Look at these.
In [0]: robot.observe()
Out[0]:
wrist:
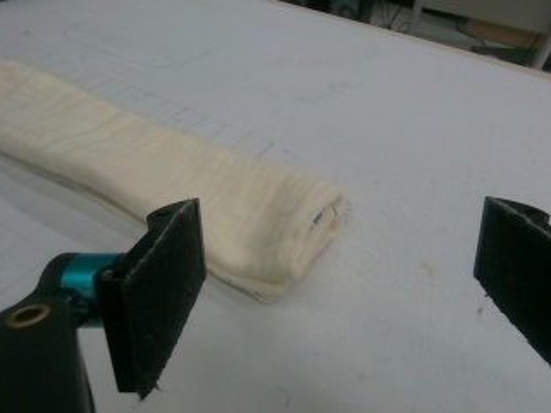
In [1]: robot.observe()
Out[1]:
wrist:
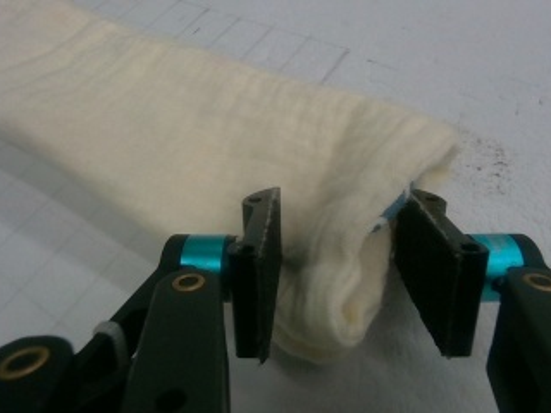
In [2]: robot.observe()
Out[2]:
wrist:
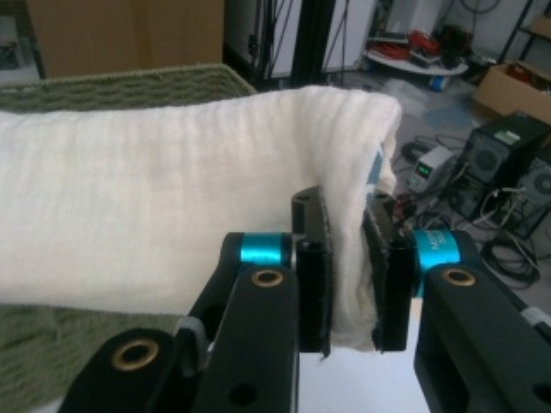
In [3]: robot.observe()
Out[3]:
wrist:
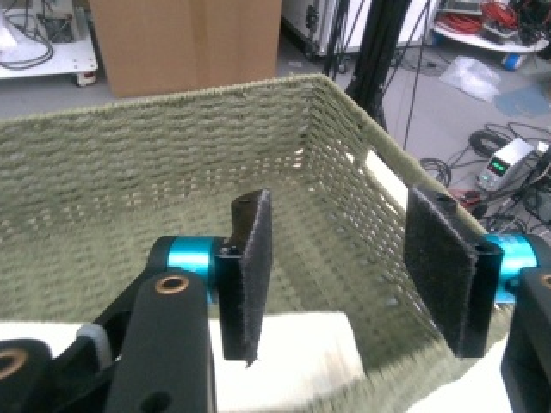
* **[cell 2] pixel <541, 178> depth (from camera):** 132 centimeters
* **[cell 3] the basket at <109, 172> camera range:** 33 centimeters
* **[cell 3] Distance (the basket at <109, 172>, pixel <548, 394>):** 33 centimeters
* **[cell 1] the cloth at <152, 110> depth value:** 13 centimeters
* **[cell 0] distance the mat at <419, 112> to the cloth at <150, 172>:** 22 centimeters
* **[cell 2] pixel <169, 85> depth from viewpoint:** 45 centimeters
